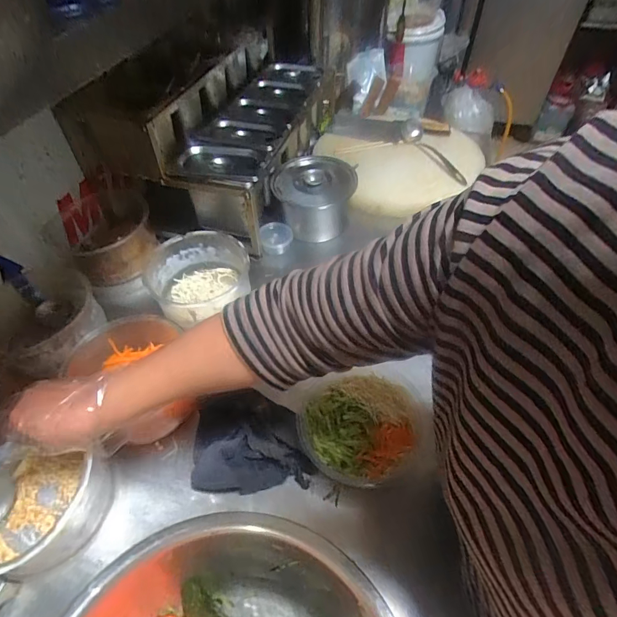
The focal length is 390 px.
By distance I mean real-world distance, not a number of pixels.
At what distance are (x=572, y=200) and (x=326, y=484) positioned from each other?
452 mm

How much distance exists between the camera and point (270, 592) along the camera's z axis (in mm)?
448

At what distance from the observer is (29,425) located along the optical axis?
384mm

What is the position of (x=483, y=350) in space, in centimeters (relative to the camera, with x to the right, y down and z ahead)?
(10.9, 2.6, 24.4)

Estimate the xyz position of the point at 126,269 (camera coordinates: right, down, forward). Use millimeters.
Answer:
(-355, -77, 764)

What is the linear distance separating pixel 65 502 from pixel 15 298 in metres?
0.37

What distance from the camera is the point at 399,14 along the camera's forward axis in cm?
127.0

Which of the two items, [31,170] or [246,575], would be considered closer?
[246,575]

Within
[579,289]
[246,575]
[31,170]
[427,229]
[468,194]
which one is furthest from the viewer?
[31,170]

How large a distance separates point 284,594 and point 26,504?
353 millimetres

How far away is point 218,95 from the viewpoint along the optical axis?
0.91m

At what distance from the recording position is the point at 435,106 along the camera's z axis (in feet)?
6.80

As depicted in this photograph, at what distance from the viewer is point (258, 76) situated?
1.05 metres

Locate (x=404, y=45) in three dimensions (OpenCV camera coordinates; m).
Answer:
(0.316, -0.869, 1.298)

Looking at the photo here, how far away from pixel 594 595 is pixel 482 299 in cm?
15.6

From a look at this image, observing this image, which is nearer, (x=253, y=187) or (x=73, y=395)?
(x=73, y=395)

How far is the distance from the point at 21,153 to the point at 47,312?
0.906ft

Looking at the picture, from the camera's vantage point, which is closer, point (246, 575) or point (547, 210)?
point (547, 210)

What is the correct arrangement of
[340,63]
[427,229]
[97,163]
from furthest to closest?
[340,63]
[97,163]
[427,229]

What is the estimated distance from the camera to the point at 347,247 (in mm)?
888

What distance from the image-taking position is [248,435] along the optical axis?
53.2 cm

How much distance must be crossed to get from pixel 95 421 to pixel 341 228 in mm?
605

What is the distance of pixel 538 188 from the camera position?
21.4 cm
